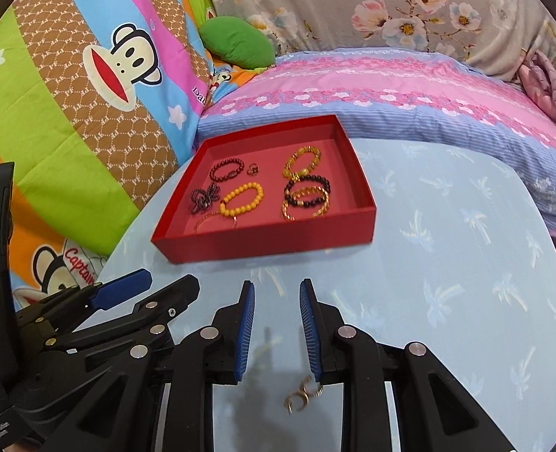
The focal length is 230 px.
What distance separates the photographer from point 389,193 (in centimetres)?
27.1

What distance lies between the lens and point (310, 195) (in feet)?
0.979

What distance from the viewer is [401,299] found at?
18.2 centimetres

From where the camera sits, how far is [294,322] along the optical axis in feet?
0.640

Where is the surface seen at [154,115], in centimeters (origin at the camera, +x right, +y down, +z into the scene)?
(-24.9, -22.6, 39.0)

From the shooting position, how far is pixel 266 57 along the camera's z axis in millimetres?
793

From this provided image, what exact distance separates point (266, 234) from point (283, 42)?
114.2 cm

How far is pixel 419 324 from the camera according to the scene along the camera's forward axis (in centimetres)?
16.2

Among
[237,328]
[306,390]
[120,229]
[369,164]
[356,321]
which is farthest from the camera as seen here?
[120,229]

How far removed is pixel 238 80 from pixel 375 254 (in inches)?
28.99

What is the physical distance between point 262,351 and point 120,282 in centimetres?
13.1

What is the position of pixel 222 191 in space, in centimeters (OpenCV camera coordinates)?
(-8.6, -5.3, 35.3)

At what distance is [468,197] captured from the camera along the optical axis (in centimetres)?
23.4

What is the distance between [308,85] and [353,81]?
12.5 centimetres

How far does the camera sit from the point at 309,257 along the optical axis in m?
0.237

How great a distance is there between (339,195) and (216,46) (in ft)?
2.619

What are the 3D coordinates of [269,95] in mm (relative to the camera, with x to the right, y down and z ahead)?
(-22, -335, 534)

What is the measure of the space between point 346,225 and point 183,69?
0.569 meters

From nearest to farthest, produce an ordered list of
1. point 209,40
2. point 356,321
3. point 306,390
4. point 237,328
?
point 237,328, point 306,390, point 356,321, point 209,40

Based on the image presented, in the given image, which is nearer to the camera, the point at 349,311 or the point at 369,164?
the point at 349,311

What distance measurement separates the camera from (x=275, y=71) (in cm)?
74.3

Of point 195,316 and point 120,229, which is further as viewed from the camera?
point 120,229

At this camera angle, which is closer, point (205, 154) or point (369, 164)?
point (369, 164)
